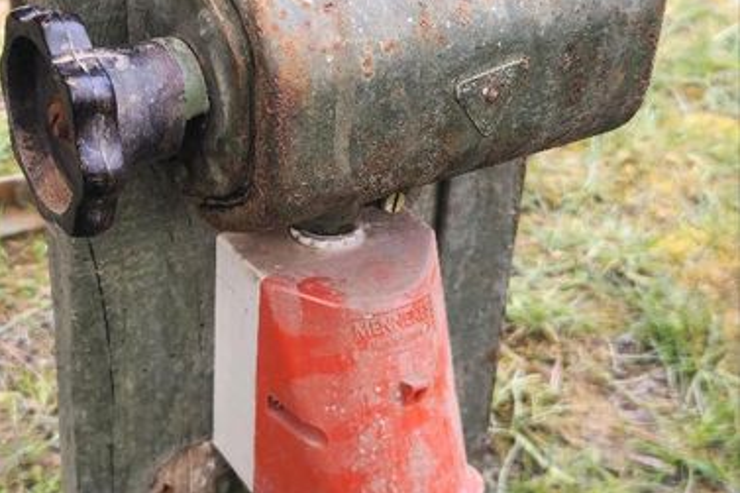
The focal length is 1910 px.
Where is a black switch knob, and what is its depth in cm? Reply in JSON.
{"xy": [91, 112], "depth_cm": 57.5}
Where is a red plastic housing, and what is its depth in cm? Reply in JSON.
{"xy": [358, 415], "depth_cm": 67.7}
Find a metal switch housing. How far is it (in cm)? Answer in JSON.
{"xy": [389, 0], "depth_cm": 58.9}
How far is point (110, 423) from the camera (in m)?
0.76
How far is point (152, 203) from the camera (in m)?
0.72
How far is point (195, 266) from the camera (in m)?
0.75
